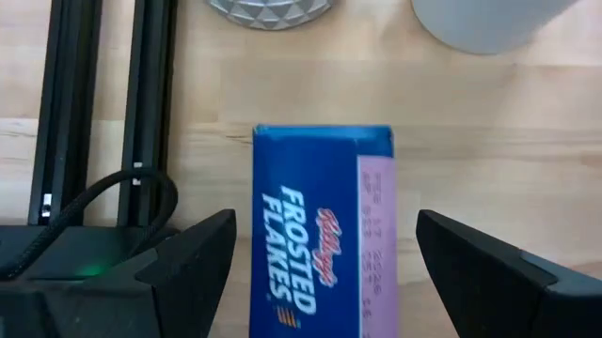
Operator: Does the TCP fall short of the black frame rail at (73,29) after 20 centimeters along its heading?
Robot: No
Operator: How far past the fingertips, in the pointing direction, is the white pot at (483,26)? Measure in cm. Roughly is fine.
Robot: ~12 centimeters
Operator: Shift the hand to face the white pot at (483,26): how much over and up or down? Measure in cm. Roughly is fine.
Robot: Right 11 centimeters, up 8 centimeters
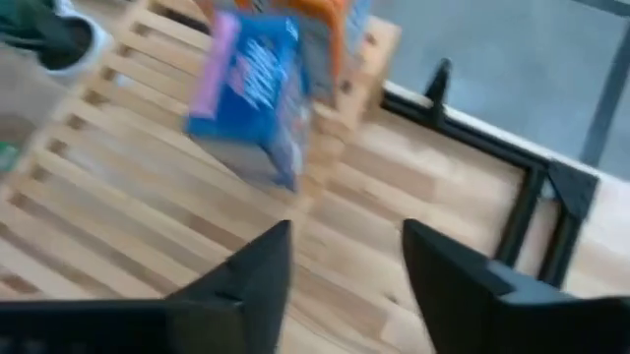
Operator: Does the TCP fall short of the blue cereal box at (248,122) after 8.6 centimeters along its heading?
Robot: No
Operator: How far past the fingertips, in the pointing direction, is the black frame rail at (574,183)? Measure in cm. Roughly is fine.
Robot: ~27 centimeters
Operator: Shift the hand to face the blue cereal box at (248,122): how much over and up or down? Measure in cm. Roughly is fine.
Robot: Left 4 centimeters, up 3 centimeters
